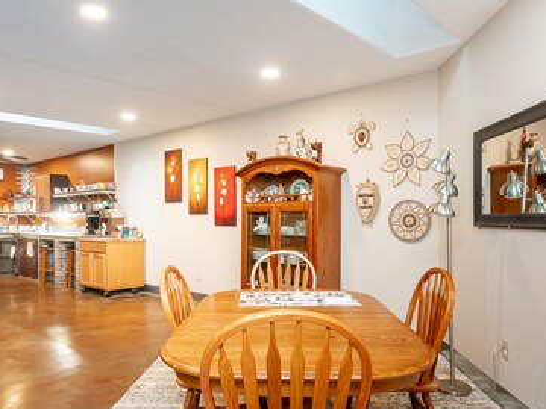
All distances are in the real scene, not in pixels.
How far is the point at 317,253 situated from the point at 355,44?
192 centimetres

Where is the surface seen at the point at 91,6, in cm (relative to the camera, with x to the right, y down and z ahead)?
(-114, -124, 258)

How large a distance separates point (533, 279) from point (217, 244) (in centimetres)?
393

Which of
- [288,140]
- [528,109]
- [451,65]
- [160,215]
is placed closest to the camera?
[528,109]

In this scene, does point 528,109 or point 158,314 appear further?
point 158,314

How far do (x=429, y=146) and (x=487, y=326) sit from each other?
1.70 meters

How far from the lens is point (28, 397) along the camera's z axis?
269 centimetres

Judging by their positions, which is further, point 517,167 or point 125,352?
point 125,352

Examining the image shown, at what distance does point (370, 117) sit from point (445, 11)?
1.54 meters

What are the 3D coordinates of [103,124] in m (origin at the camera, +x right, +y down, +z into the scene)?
(-2.42, -1.13, 5.83)

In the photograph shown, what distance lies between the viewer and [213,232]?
18.5 ft

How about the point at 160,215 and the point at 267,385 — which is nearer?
the point at 267,385

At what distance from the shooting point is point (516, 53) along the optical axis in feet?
8.34

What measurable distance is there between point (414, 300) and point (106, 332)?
3280 mm

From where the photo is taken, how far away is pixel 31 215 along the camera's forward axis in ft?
28.8

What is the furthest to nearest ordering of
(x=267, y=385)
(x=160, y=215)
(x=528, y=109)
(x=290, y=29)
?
(x=160, y=215), (x=290, y=29), (x=528, y=109), (x=267, y=385)

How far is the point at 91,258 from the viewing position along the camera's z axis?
634 cm

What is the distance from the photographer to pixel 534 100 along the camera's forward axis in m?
2.35

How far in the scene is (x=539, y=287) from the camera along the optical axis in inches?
90.6

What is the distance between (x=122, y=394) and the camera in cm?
274

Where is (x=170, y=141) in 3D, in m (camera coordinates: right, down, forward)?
(-1.58, -0.96, 6.28)

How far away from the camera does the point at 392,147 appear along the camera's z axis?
4.09 m

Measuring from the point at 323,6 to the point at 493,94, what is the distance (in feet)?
4.20
